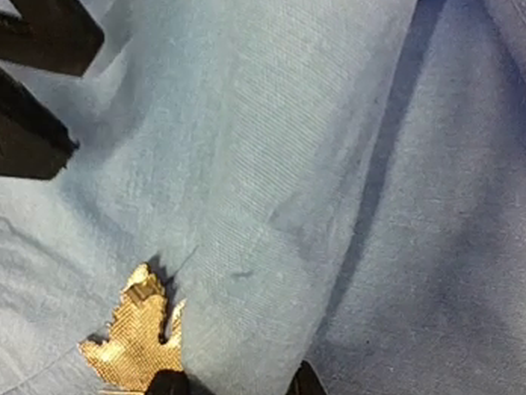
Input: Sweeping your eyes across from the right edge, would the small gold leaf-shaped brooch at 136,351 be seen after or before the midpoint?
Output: after
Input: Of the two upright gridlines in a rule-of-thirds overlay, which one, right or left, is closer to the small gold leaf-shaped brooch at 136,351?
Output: left
